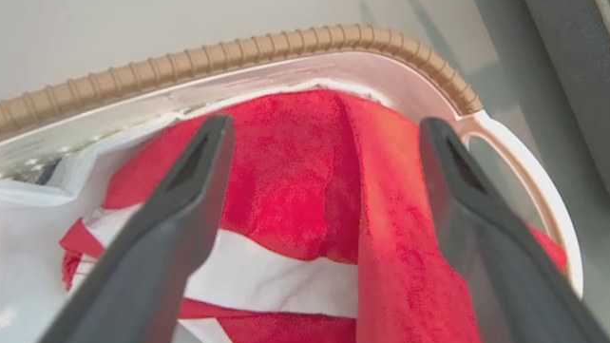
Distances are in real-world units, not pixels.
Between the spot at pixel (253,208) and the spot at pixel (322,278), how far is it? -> 5.1 cm
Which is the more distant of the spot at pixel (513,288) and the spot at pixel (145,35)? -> the spot at pixel (145,35)
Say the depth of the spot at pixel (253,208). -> 21.4 cm
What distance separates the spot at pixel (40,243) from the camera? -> 21.8 cm
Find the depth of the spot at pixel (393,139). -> 19.6 cm
